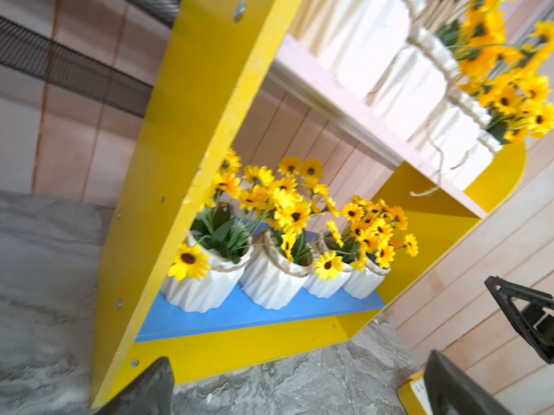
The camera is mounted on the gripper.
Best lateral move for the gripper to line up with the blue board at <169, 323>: left.
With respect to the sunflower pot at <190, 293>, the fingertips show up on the right side of the frame.
